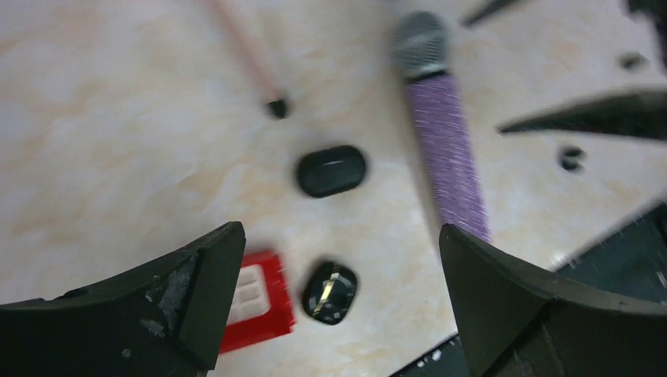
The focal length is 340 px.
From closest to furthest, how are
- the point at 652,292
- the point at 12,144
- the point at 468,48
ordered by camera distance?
the point at 12,144
the point at 468,48
the point at 652,292

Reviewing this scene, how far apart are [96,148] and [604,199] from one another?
19.96 inches

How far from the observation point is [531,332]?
76mm

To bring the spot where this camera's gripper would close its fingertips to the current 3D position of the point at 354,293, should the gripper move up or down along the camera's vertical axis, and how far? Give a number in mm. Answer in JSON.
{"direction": "down", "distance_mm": 72}

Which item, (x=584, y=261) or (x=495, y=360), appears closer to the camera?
(x=495, y=360)

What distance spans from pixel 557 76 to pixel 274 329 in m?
0.381

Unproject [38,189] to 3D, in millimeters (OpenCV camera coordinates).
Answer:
(-228, 1, 255)

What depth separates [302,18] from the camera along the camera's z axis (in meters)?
0.297

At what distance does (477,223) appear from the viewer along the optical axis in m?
0.305

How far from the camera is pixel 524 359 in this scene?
3.11 inches

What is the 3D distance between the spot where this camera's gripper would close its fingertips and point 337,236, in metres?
0.164

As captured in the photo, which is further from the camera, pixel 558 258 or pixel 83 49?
pixel 558 258

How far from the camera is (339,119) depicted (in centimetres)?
30.8

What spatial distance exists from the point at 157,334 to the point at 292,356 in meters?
0.252

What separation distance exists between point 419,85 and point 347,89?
0.064 meters

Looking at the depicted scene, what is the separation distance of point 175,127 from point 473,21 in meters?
0.233

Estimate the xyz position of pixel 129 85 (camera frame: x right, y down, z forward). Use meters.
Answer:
(-0.166, -0.082, 0.267)

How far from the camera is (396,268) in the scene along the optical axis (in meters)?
0.325

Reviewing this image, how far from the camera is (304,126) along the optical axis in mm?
301

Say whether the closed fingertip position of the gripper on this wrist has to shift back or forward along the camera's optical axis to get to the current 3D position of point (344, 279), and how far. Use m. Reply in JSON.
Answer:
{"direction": "forward", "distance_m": 0.143}

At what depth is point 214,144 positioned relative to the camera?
0.284 meters

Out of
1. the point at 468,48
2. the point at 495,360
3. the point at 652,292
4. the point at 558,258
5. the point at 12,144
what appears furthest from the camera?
the point at 652,292

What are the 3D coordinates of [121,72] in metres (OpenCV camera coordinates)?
(-0.172, -0.092, 0.266)

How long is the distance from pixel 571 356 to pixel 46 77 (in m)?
0.347

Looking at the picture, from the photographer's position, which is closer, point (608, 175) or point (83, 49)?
point (83, 49)

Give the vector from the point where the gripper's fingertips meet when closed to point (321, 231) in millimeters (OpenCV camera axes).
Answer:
(-16, 19, 158)

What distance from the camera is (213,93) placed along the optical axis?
28.2cm
